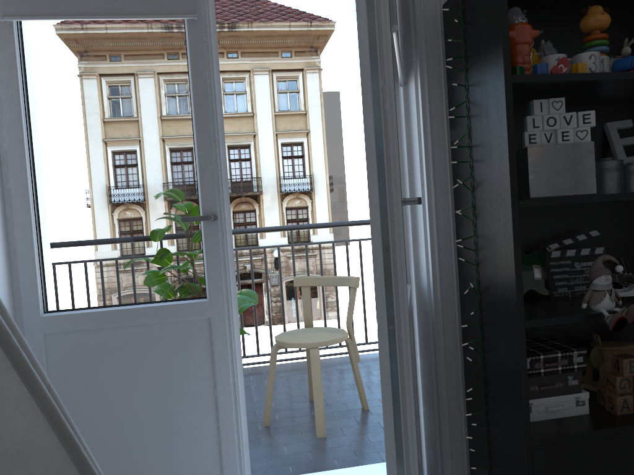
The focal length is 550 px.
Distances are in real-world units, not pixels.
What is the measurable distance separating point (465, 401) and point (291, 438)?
1141mm

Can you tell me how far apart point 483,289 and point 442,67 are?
2.27 ft

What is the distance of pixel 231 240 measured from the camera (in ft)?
5.90

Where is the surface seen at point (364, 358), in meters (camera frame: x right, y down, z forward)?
(0.35, 0.84, 3.95)

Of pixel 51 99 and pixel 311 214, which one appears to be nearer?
pixel 51 99

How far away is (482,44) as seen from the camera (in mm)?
1432

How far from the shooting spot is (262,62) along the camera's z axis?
2373 centimetres

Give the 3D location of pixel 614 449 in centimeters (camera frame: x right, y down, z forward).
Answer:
(77, 54, 142)

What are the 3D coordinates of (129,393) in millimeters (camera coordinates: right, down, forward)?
(-589, 476, 1721)

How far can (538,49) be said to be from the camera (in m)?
1.61

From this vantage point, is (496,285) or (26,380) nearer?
(26,380)

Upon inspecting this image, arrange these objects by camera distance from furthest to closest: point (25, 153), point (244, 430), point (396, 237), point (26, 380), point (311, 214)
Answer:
point (311, 214), point (244, 430), point (25, 153), point (396, 237), point (26, 380)

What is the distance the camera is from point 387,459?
1316 mm

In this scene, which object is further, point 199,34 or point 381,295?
point 199,34

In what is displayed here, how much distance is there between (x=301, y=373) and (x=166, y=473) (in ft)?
6.44

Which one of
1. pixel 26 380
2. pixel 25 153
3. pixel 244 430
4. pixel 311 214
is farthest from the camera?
pixel 311 214

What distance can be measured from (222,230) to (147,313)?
1.14 ft

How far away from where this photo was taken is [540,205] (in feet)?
4.48

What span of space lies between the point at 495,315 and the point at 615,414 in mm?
439

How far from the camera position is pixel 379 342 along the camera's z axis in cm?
130

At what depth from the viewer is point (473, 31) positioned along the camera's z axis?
148cm

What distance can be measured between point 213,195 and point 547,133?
0.99m

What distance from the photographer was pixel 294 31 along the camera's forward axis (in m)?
23.4
